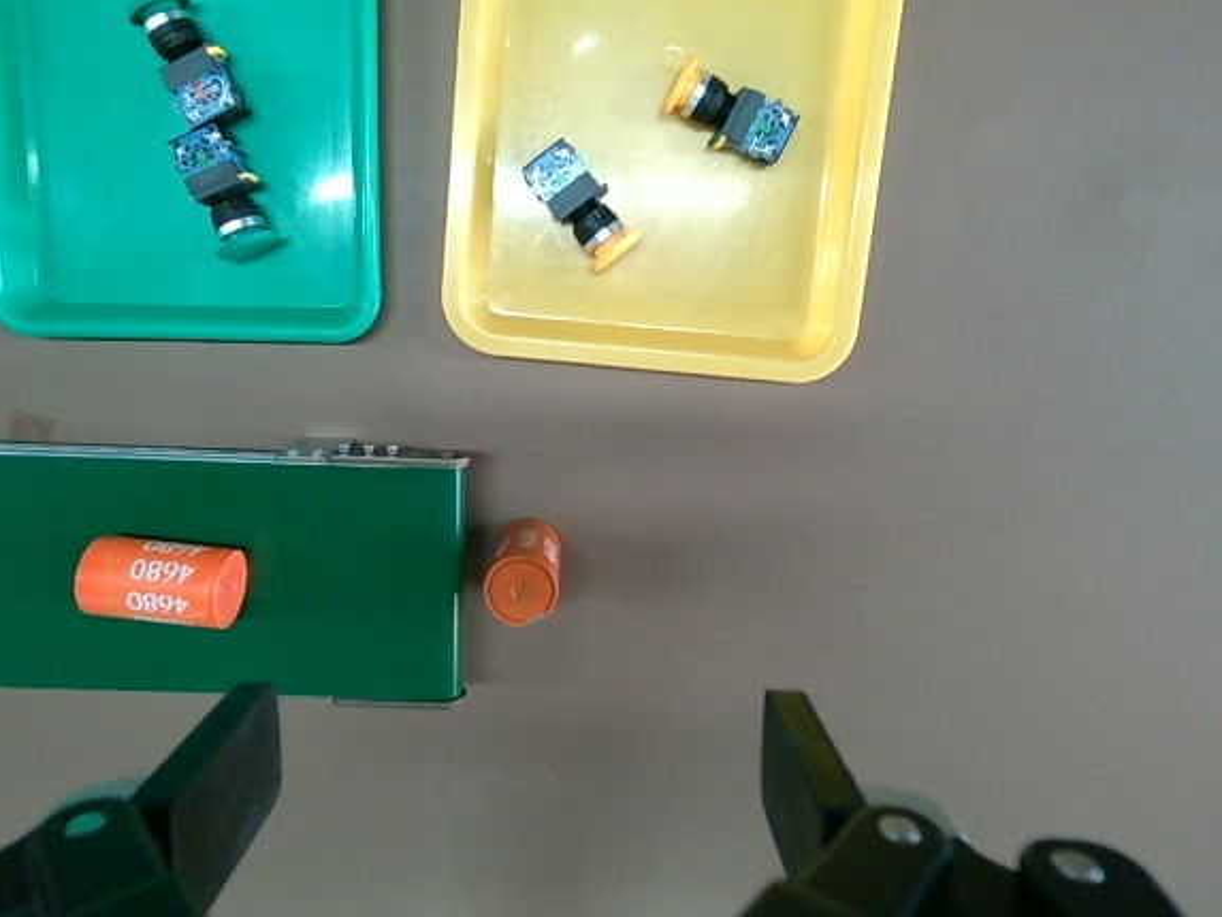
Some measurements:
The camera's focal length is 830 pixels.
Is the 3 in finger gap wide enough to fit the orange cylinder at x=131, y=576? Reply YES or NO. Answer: YES
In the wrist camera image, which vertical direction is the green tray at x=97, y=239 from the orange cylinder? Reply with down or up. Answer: up
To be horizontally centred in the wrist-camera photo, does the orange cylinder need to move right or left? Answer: right
